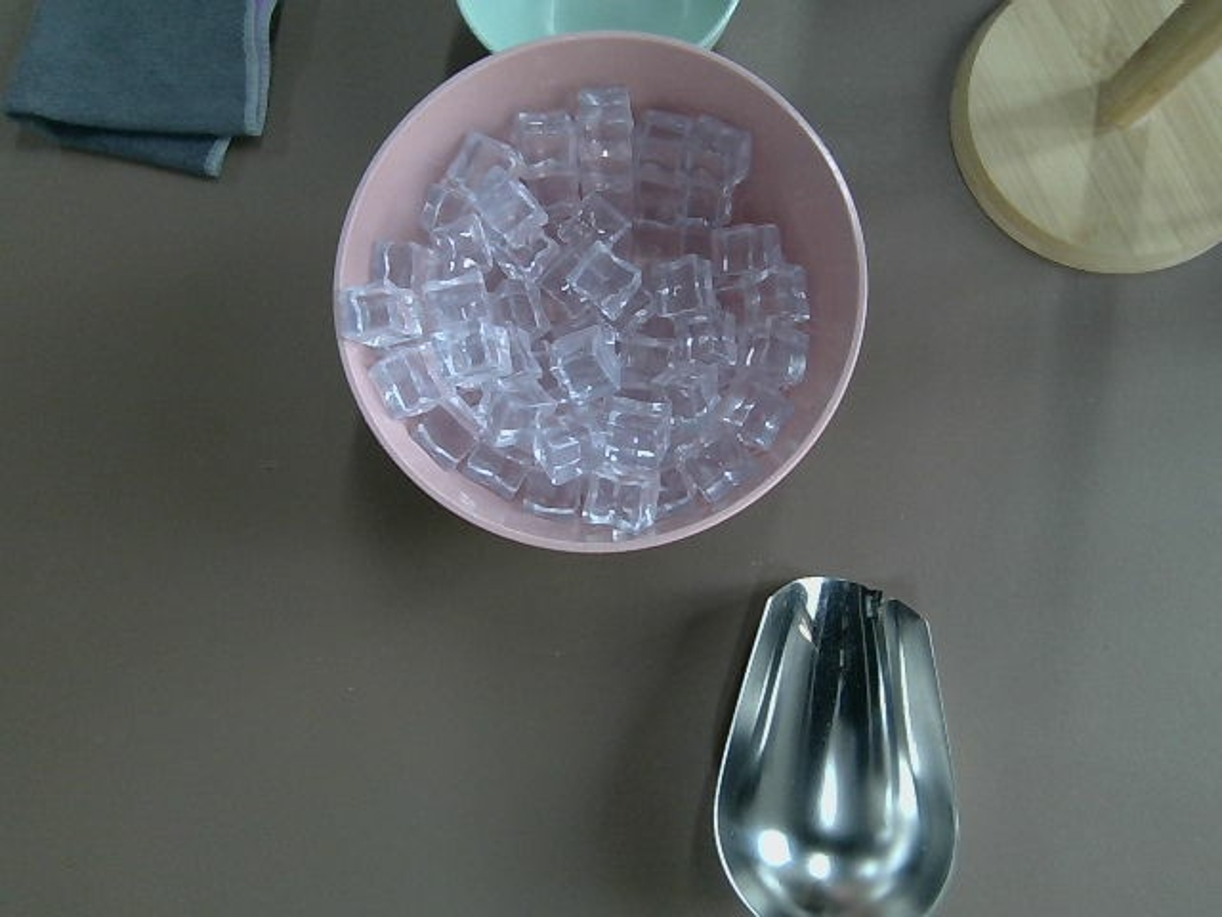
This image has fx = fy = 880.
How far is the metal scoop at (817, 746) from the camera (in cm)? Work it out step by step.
True size ≈ 9.2 cm
Endpoints: (726, 746), (948, 746)
Apparent size = 948 − 726 = 222 px
Depth = focal length × true size ÷ apparent size = 880 × 9.2 ÷ 222 = 36.5 cm
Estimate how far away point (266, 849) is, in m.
0.408
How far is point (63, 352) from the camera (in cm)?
44.0
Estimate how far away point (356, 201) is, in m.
0.338
